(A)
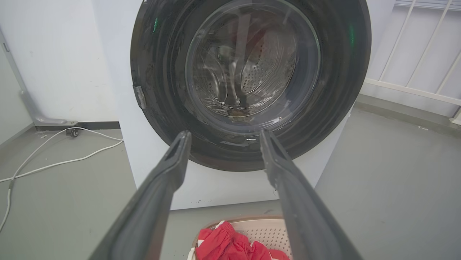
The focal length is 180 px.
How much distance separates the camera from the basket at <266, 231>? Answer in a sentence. It's 19.1 inches away.
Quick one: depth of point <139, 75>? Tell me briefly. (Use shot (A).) 13.4 inches or so.
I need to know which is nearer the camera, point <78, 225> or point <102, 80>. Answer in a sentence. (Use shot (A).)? Point <78, 225> is the nearer one.
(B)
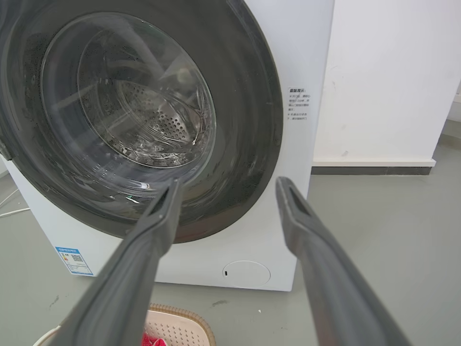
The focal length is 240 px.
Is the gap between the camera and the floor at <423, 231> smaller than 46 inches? yep
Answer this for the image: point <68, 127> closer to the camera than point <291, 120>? nope
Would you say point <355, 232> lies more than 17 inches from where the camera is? yep
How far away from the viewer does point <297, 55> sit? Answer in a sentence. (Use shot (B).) It's 12.8 inches away.
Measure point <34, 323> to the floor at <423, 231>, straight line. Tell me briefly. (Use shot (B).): About 45.7 inches, straight-line.
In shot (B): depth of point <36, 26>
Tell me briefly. Estimated at 12.8 inches.
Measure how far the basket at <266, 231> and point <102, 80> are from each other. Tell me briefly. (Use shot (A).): Around 41.6 inches.
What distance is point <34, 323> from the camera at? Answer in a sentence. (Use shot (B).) It's 22.9 inches away.
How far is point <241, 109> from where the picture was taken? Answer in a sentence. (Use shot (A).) It's 19.8 inches away.
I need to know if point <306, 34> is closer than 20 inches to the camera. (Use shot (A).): yep
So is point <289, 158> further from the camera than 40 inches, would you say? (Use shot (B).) nope
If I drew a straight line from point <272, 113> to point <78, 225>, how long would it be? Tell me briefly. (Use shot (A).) Just about 28.9 inches.
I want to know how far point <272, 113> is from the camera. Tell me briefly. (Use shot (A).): Maybe 19.8 inches.
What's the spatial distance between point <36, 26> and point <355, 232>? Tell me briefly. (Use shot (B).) ~36.6 inches
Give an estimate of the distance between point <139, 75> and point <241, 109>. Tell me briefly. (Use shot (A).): Roughly 10.5 inches in a straight line.
